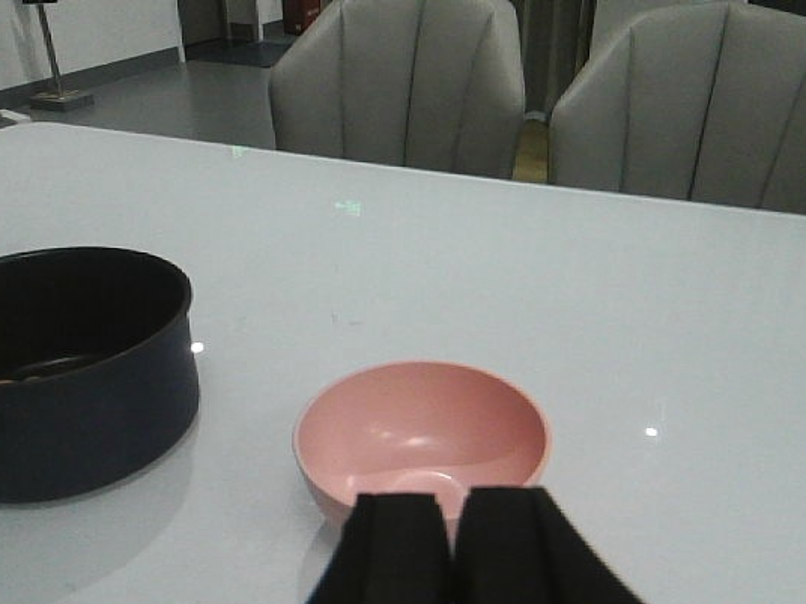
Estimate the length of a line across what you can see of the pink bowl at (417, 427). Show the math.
True span ~ 13.2 cm
Edge pixels: (293, 440), (547, 450)
Span in pixels = sqrt((547 - 293)**2 + (450 - 440)**2) = 254 px
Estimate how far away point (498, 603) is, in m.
0.082
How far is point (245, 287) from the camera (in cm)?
65.0
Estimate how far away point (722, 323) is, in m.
0.609
